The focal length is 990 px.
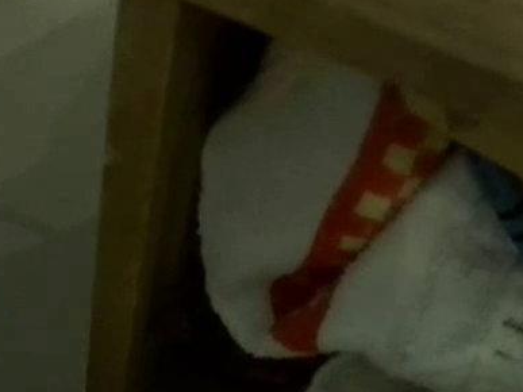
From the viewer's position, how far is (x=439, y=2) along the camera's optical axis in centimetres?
16.4

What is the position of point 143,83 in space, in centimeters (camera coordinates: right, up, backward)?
(-2.0, 2.0, -18.3)

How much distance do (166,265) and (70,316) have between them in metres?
0.221

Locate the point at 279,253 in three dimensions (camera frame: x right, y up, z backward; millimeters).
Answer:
(5, -14, -238)

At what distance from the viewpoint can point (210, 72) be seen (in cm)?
21.3

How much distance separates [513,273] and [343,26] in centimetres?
9.1

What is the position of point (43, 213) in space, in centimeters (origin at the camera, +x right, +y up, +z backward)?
(-8.7, -0.8, -41.6)

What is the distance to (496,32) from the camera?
6.42 inches

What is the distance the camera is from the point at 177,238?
257 mm

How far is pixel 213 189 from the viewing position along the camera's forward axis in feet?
0.789

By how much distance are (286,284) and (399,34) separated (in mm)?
114

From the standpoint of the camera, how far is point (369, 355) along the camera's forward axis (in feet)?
0.757

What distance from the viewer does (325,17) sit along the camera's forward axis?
0.525ft

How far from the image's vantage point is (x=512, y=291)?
0.223m

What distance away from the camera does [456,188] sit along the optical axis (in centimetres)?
22.2
